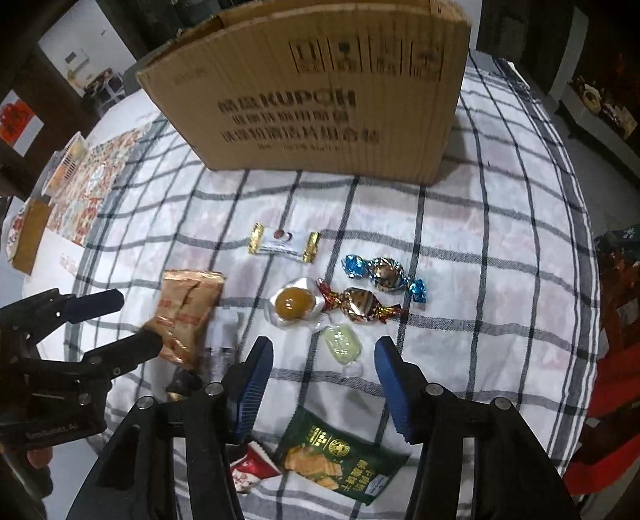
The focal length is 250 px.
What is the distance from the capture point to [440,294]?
0.167 m

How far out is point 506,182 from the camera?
0.181 metres

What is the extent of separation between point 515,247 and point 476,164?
0.299 ft

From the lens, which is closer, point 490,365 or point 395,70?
point 395,70

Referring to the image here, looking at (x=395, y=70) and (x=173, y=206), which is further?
(x=173, y=206)

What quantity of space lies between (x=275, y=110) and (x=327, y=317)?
0.154 meters

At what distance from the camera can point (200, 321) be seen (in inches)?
6.80

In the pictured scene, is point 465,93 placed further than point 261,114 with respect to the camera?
Yes

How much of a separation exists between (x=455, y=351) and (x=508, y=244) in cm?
10.4

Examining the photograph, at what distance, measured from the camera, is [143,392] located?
0.181 metres

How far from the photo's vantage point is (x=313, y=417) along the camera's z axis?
15.4 centimetres

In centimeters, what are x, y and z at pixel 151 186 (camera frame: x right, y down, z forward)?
(-23.7, -12.3, 26.4)

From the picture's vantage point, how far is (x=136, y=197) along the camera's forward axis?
26.6cm

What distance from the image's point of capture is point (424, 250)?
0.585 ft

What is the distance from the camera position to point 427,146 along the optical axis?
0.477ft

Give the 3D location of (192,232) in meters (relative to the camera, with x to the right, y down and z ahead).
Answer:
(-0.133, -0.044, 0.222)

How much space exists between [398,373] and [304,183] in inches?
7.15

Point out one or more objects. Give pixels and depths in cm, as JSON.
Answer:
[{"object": "green cracker packet", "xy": [340, 460], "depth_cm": 13.4}, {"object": "white bar", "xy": [284, 240], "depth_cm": 18.9}, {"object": "red-ended foil candy", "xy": [358, 306], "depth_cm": 16.0}, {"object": "pale green candy", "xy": [342, 344], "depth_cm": 16.7}, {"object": "blue-ended candy", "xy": [384, 274], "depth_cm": 16.2}, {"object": "orange jelly", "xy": [294, 306], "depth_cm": 16.9}]
